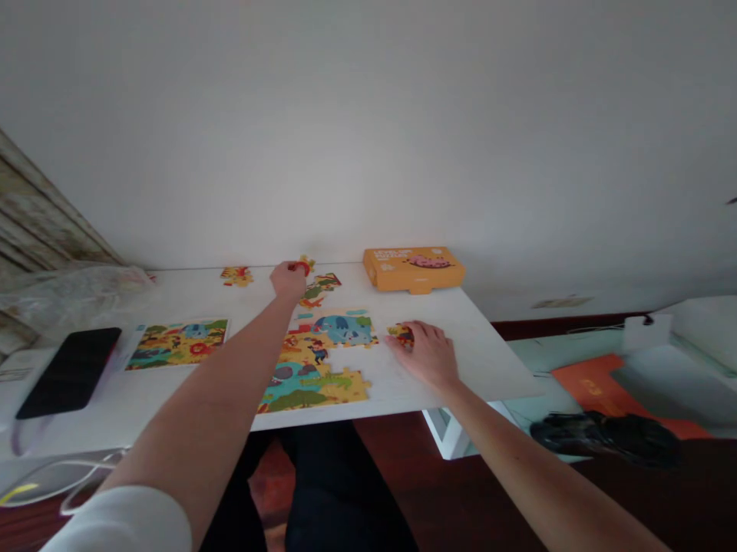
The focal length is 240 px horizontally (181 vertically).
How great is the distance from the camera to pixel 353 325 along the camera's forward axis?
501 millimetres

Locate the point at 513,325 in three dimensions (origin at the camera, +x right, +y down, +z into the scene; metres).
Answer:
(0.717, 0.332, 1.328)

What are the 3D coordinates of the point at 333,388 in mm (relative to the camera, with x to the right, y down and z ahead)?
(-59, 251, 394)

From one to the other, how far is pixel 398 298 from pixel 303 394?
1.085ft

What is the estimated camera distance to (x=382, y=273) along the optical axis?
57.8 cm

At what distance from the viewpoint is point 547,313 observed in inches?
52.26

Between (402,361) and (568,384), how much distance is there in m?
0.60

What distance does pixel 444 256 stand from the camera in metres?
0.66

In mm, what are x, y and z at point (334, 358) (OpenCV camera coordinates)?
(-64, 205, 437)

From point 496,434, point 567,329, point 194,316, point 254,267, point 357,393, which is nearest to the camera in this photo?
point 496,434

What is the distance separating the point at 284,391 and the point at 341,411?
9.9 cm

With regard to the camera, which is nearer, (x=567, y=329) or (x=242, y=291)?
(x=242, y=291)

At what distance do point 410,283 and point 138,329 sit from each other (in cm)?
59.9

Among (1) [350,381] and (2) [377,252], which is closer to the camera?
(1) [350,381]

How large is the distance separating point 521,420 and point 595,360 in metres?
0.28

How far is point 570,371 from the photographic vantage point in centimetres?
75.2

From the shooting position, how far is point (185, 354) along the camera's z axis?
0.39 m

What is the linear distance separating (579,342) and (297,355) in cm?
95.2

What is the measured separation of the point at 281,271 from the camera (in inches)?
18.57

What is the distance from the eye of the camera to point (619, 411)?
2.100ft

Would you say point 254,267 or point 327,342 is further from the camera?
point 254,267

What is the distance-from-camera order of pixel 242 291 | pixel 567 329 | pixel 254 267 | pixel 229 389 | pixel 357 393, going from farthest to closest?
pixel 567 329 > pixel 254 267 > pixel 242 291 > pixel 357 393 > pixel 229 389

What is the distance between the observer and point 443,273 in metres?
0.62
